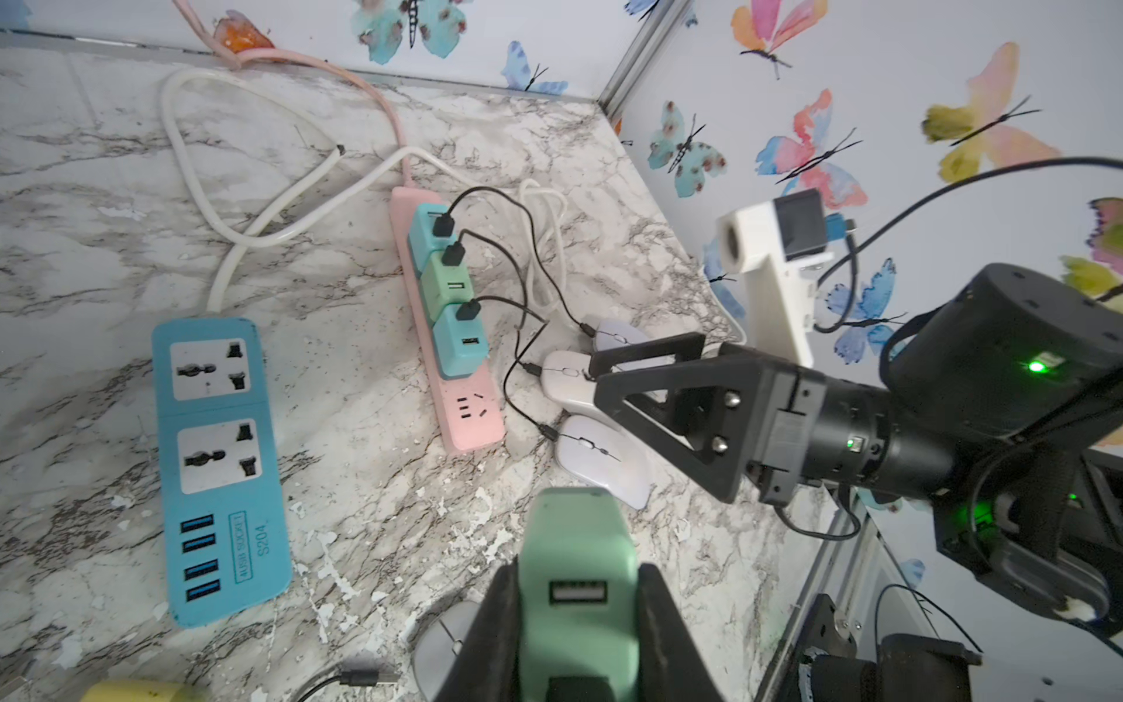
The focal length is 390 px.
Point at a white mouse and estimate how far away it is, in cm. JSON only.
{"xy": [598, 454], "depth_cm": 36.7}
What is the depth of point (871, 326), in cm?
54.9
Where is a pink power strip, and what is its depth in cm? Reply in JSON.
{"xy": [465, 401], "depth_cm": 31.2}
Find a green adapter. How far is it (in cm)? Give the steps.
Pixel: (579, 564)
Opposite edges: (520, 595), (636, 594)
Span in the image = √((636 - 520)² + (595 - 594)²) = 116 px
Actual span ≈ 2.2 cm
Depth = focal length · actual span / span in the image = 390 · 2.2 / 116 = 7.4 cm
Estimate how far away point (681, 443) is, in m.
0.193
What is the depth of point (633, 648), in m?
0.067
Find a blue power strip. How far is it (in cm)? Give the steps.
Pixel: (220, 476)
Opposite edges: (212, 319), (232, 614)
Span in the image = √((232 - 212)² + (614 - 319)²) = 296 px
Actual span ≈ 15.6 cm
Depth = focal length · actual span / span in the image = 390 · 15.6 / 296 = 20.6 cm
